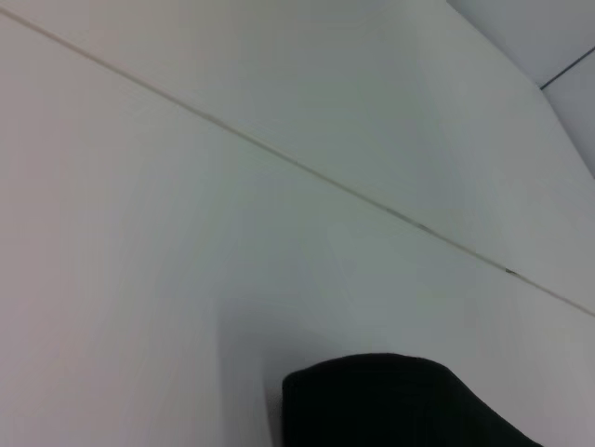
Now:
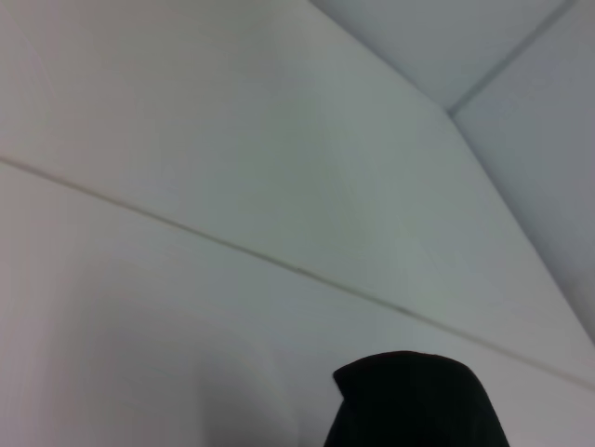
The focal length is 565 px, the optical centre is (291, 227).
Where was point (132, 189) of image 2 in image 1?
[282, 143]
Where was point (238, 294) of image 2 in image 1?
[372, 244]
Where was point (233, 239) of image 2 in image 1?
[364, 194]
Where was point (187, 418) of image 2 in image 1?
[346, 344]
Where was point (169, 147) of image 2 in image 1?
[306, 106]
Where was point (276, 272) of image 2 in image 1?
[400, 227]
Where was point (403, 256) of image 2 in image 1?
[505, 221]
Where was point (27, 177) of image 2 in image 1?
[206, 127]
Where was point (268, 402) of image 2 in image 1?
[405, 340]
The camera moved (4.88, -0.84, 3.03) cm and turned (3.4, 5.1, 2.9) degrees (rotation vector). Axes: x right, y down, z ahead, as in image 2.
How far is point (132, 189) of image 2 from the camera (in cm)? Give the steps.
In image 1: (282, 143)
Lens distortion: small
Corrected for the turn = (282, 143) rotated by (-3.4, -5.1, -2.9) degrees = (228, 178)
Shift in x = 228 - 132 = 96 px
Pixels from centre = 228 - 291 = -63 px
Depth = (focal length * move right - pixels from centre * move ahead) / shift = (565 * 4.88 - (-63) * 3.03) / 96 = (2757.2 - (-190.89)) / 96 = 2948.09 / 96 = 30.7 cm
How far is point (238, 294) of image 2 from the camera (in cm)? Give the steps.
In image 1: (372, 244)
Lens distortion: small
Corrected for the turn = (372, 244) rotated by (-3.4, -5.1, -2.9) degrees = (323, 275)
Shift in x = 323 - 238 = 85 px
Pixels from centre = 323 - 291 = 32 px
Depth = (focal length * move right - pixels from centre * move ahead) / shift = (565 * 4.88 - 32 * 3.03) / 85 = (2757.2 - 96.96) / 85 = 2660.24 / 85 = 31.3 cm
